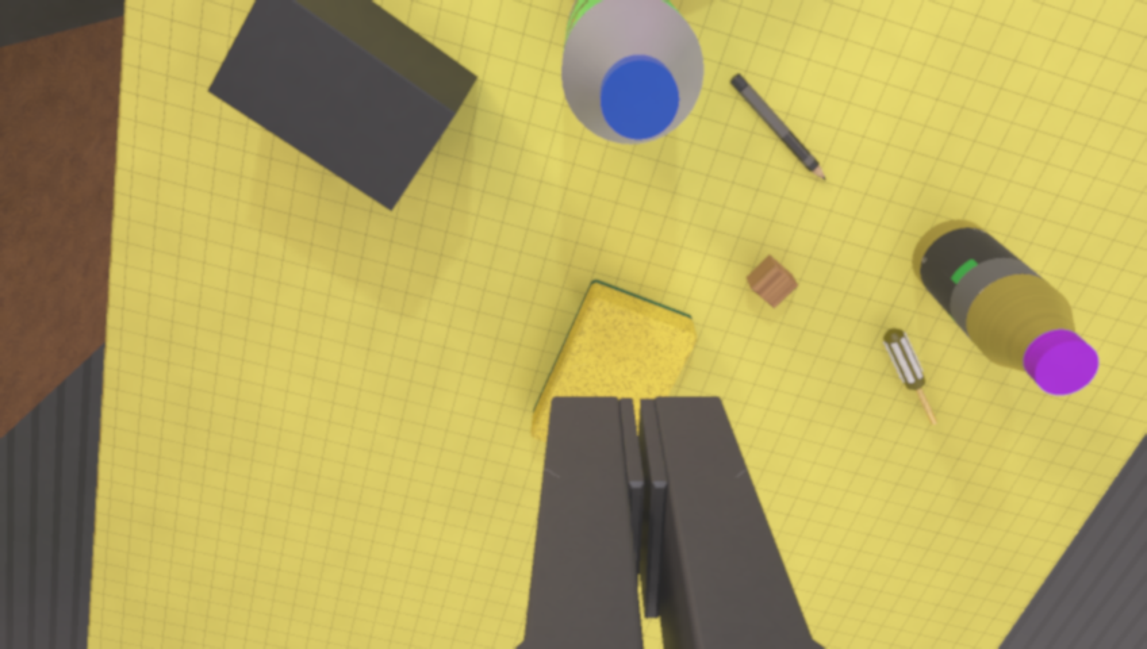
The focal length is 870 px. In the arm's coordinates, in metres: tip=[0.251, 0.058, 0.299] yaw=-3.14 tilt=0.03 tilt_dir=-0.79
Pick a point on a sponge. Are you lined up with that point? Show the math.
Sponge: at (617, 350)
Where the gripper would land: (602, 112)
Gap right in the image ≈ 0.016 m
Gap up in the image ≈ -0.184 m
Image right, in the arm's axes = (cos(yaw), sin(yaw)) = (cos(-3.14), sin(-3.14)) = (-1.000, -0.002)
Image up, in the arm's axes = (-sin(yaw), cos(yaw)) = (0.002, -1.000)
Move = gap right * image right + gap up * image up = 0.016 * (-1.000, -0.002) + (-0.184) * (0.002, -1.000) = (-0.016, 0.184) m
Target = tip + move = (0.251, 0.058) + (-0.016, 0.184) = (0.235, 0.242) m
Distance to move = sqrt((-0.016)^2 + 0.184^2) = 0.185 m
Lined up (within 0.02 m)? 0.185 >= 0.02, so no
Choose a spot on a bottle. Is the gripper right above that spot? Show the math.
Bottle: at (635, 70)
Where the gripper would land: (602, 112)
Gap right in the image ≈ 0.012 m
Gap up in the image ≈ 0.016 m
Image right, in the arm's axes = (cos(yaw), sin(yaw)) = (cos(-3.14), sin(-3.14)) = (-1.000, -0.002)
Image up, in the arm's axes = (-sin(yaw), cos(yaw)) = (0.002, -1.000)
Move = gap right * image right + gap up * image up = 0.012 * (-1.000, -0.002) + 0.016 * (0.002, -1.000) = (-0.012, -0.016) m
Target = tip + move = (0.251, 0.058) + (-0.012, -0.016) = (0.239, 0.042) m
Distance to move = sqrt((-0.012)^2 + (-0.016)^2) = 0.02000 m
Lined up (within 0.02 m)? 0.02000 >= 0.02, so no
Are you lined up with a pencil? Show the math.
Pencil: at (777, 125)
Where the gripper would land: (602, 112)
Gap right in the image ≈ 0.107 m
Gap up in the image ≈ -0.046 m
Image right, in the arm's axes = (cos(yaw), sin(yaw)) = (cos(-3.14), sin(-3.14)) = (-1.000, -0.002)
Image up, in the arm's axes = (-sin(yaw), cos(yaw)) = (0.002, -1.000)
Move = gap right * image right + gap up * image up = 0.107 * (-1.000, -0.002) + (-0.046) * (0.002, -1.000) = (-0.107, 0.046) m
Target = tip + move = (0.251, 0.058) + (-0.107, 0.046) = (0.144, 0.104) m
Distance to move = sqrt((-0.107)^2 + 0.046^2) = 0.116 m
Lined up (within 0.02 m)? 0.116 >= 0.02, so no
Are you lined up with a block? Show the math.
Block: at (771, 281)
Where the gripper would land: (602, 112)
Gap right in the image ≈ 0.111 m
Gap up in the image ≈ -0.140 m
Image right, in the arm's axes = (cos(yaw), sin(yaw)) = (cos(-3.14), sin(-3.14)) = (-1.000, -0.002)
Image up, in the arm's axes = (-sin(yaw), cos(yaw)) = (0.002, -1.000)
Move = gap right * image right + gap up * image up = 0.111 * (-1.000, -0.002) + (-0.140) * (0.002, -1.000) = (-0.111, 0.140) m
Target = tip + move = (0.251, 0.058) + (-0.111, 0.140) = (0.140, 0.198) m
Distance to move = sqrt((-0.111)^2 + 0.140^2) = 0.179 m
Lined up (within 0.02 m)? 0.179 >= 0.02, so no
